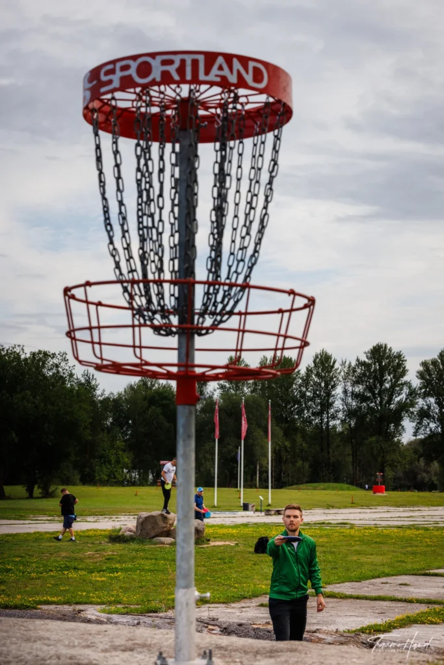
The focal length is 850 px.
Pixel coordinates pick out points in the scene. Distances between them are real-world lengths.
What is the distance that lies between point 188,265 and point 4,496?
54582 mm

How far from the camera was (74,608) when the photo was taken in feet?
39.3

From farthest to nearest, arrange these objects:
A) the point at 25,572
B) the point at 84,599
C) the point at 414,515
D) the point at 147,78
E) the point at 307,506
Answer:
the point at 307,506 > the point at 414,515 > the point at 25,572 > the point at 84,599 > the point at 147,78

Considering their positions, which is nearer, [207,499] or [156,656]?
[156,656]

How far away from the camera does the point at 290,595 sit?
762cm

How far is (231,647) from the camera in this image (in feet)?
23.1

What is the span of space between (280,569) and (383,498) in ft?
174

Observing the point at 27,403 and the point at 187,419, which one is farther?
the point at 27,403

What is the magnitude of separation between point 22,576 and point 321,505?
33234 millimetres

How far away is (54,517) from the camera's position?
110ft

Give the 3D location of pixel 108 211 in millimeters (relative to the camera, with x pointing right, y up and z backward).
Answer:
(-838, 894, -6250)

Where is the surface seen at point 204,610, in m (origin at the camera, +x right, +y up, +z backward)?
(-0.25, -3.97, -12.09)

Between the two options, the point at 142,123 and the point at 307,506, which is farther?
the point at 307,506

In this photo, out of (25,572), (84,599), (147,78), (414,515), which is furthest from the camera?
(414,515)

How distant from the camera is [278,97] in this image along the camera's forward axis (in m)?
6.14

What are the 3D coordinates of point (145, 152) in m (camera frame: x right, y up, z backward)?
(-0.56, 1.31, -6.17)

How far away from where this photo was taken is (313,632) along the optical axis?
10398mm

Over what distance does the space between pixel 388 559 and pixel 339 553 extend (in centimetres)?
129

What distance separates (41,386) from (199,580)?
4351 centimetres

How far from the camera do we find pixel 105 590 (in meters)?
13.7

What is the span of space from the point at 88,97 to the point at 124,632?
15.5 feet

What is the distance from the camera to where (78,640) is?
723cm

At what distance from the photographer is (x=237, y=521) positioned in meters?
31.1
